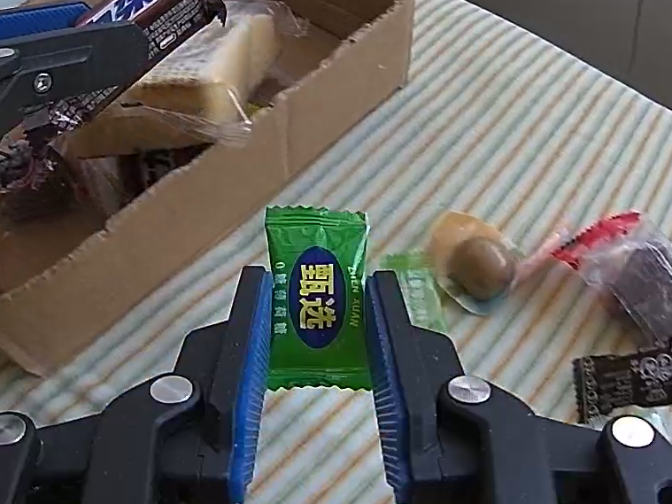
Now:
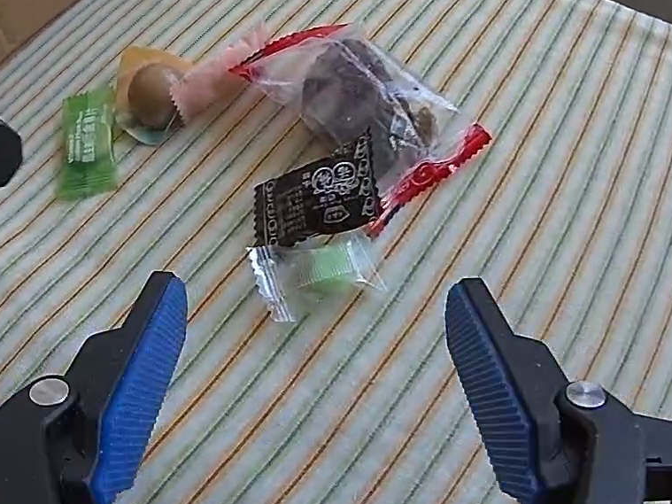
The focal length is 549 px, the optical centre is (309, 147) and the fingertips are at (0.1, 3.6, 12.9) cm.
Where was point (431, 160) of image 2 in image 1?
out of view
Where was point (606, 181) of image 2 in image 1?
out of view
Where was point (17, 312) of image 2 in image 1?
[369, 479]
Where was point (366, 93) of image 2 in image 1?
out of view
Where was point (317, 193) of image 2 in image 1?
[644, 378]
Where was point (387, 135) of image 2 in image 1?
out of view
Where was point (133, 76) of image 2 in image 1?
[456, 246]
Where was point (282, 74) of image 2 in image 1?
[598, 265]
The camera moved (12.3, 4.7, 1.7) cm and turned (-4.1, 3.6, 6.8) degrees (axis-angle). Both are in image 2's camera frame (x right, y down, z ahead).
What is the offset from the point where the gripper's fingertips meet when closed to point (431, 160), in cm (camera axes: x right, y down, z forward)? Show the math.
Same point in image 1: out of view, so can't triangulate
Depth ≈ 17.9 cm
Right of the camera = (x - centre x) * depth / focal length = (431 - 309) * 17.9 / 549 = 4.0 cm
Down from the camera = (y - centre y) * depth / focal length = (160 - 147) * 17.9 / 549 = 0.4 cm
Offset = (right, down, depth) - fingertips = (4.0, 0.4, 17.9) - (0.1, 3.6, 12.9) = (3.9, -3.2, 5.0) cm
Would the fingertips close on that exact spot? no
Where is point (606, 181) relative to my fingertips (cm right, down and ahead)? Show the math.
Same point in image 1: out of view, so can't triangulate
Depth ≈ 17.6 cm
Right of the camera ≈ 10.6 cm
Down from the camera ≈ 1.2 cm
Offset = (right, down, depth) - fingertips = (10.6, 1.2, 17.6) - (0.1, 3.6, 12.9) = (10.5, -2.4, 4.7) cm
Would the fingertips close on that exact spot? no
